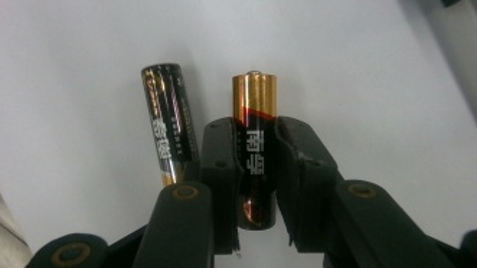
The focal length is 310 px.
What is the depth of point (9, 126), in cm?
12.8
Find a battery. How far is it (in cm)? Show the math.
Position in the image: (163, 77)
Endpoints: (151, 127), (191, 119)
Size in pixels = sqrt((191 - 151)^2 + (127 - 119)^2) = 41 px
Actual size: about 1.4 cm
Distance from the camera = focal length * actual size / size in pixels = 310 * 1.4 / 41 = 10.6 cm
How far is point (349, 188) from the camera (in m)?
0.072
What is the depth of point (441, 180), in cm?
10.8
